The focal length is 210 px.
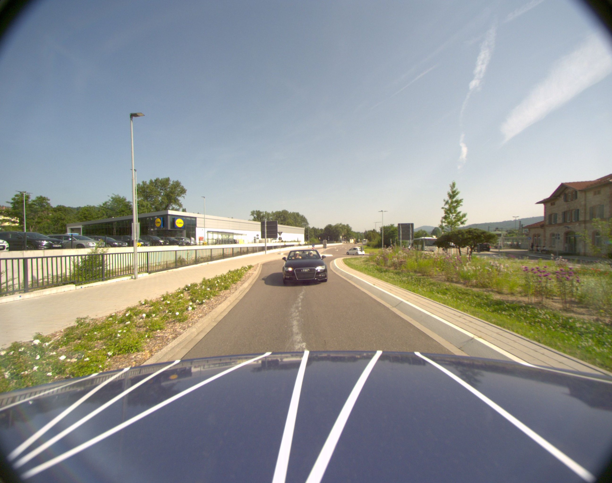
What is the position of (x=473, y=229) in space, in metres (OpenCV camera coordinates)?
(9.32, -0.81, 12.02)

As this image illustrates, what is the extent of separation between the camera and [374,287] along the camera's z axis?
7309 millimetres

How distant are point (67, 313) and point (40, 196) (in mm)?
88640

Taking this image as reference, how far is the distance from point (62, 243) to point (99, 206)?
259ft

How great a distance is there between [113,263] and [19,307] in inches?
602

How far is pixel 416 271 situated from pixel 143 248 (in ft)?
82.7

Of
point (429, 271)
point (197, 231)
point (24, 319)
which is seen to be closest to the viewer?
point (24, 319)

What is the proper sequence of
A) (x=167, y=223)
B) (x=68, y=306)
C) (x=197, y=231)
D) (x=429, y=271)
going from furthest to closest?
1. (x=197, y=231)
2. (x=167, y=223)
3. (x=429, y=271)
4. (x=68, y=306)

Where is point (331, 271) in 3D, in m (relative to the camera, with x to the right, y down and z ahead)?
(1.49, 1.66, 13.03)

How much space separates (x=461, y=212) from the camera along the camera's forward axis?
1793 cm

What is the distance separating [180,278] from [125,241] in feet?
44.0

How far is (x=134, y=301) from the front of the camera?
7058 millimetres

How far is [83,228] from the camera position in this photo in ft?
175

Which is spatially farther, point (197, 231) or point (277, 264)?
point (197, 231)

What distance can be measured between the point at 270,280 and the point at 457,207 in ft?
56.4

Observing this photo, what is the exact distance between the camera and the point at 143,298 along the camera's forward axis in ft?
24.2

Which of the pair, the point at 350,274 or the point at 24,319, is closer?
the point at 24,319

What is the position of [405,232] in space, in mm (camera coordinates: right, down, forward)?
(20434, -2407, 44932)

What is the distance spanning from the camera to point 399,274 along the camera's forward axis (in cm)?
1051

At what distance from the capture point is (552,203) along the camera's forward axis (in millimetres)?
34315

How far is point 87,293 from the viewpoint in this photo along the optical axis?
8104 millimetres

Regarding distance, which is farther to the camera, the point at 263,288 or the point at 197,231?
the point at 197,231

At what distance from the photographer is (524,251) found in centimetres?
3893
